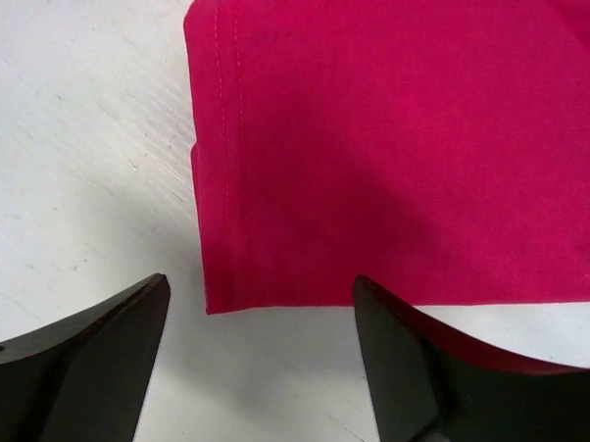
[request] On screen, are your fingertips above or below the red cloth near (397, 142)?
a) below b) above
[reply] a)
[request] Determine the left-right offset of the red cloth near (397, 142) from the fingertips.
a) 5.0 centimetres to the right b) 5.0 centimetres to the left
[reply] a)
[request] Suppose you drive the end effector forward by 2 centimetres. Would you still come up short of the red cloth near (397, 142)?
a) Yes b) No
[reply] a)
